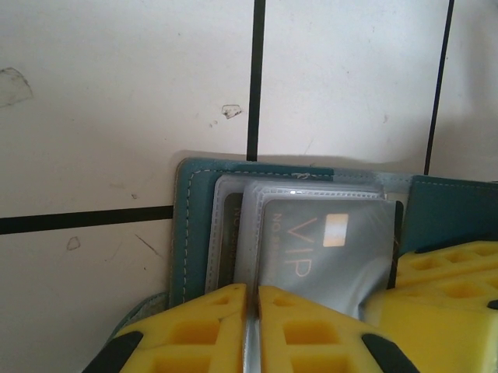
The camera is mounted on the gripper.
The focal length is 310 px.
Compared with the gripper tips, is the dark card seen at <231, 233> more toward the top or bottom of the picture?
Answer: top
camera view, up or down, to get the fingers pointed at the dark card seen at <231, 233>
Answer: up
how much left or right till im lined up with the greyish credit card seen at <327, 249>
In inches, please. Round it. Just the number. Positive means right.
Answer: 1
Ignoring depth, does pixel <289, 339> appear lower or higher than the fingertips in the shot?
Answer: lower
